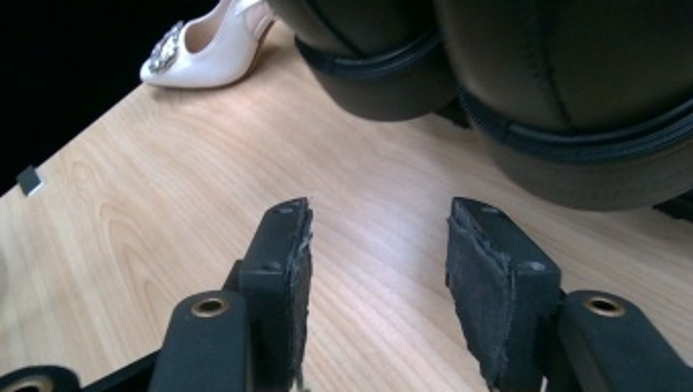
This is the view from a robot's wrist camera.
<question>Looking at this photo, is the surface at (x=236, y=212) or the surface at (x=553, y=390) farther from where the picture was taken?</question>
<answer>I'd go with the surface at (x=236, y=212).</answer>
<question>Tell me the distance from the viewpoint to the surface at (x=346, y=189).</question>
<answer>Looks like 30.0 cm.</answer>
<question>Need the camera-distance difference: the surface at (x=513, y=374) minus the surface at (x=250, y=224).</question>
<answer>Roughly -23.5 cm.</answer>
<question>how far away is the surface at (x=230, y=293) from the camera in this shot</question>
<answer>The camera is 7.3 cm from the surface at (x=230, y=293).</answer>
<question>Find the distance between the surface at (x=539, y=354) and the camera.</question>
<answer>Estimated at 7.6 cm.</answer>
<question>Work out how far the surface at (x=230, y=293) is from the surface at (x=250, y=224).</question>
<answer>Estimated: 24.5 cm.</answer>
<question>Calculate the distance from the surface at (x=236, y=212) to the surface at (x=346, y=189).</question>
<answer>It comes to 8.7 cm.</answer>
